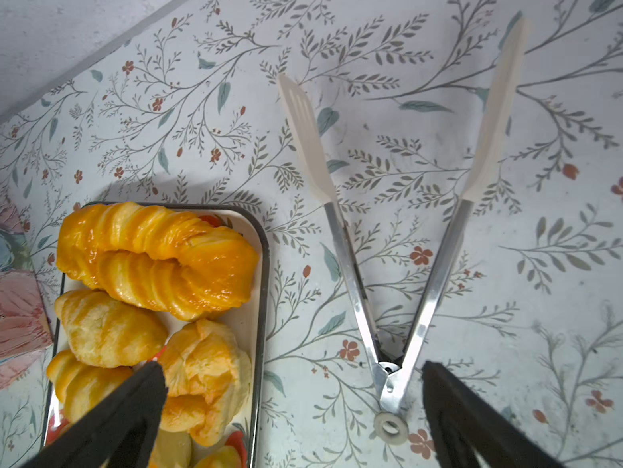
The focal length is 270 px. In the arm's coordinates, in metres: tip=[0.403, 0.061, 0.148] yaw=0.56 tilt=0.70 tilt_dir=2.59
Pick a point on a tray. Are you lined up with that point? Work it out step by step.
Tray: at (242, 317)
Spot straight below the gripper: (352, 318)
Gap right in the image: about -0.101 m
Gap up in the image: about -0.005 m
Image right, in the arm's axes = (cos(yaw), sin(yaw)) = (cos(0.56), sin(0.56)) = (0.847, 0.531)
Image up, in the arm's axes = (-sin(yaw), cos(yaw)) = (-0.531, 0.847)
Move = gap right * image right + gap up * image up = -0.101 * (0.847, 0.531) + (-0.005) * (-0.531, 0.847) = (-0.083, -0.058) m
Target = tip + move = (0.403, 0.061) + (-0.083, -0.058) = (0.320, 0.003) m
Distance to move = sqrt((-0.083)^2 + (-0.058)^2) = 0.101 m
Lined up (within 0.02 m)? 0.101 >= 0.02, so no
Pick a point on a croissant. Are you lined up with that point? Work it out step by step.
Croissant: at (117, 334)
Spot straight below the gripper: (352, 318)
Gap right in the image: about -0.215 m
Gap up in the image: about -0.021 m
Image right, in the arm's axes = (cos(yaw), sin(yaw)) = (cos(0.56), sin(0.56)) = (0.847, 0.531)
Image up, in the arm's axes = (-sin(yaw), cos(yaw)) = (-0.531, 0.847)
Move = gap right * image right + gap up * image up = -0.215 * (0.847, 0.531) + (-0.021) * (-0.531, 0.847) = (-0.171, -0.132) m
Target = tip + move = (0.403, 0.061) + (-0.171, -0.132) = (0.232, -0.071) m
Distance to move = sqrt((-0.171)^2 + (-0.132)^2) = 0.216 m
Lined up (within 0.02 m)? 0.216 >= 0.02, so no
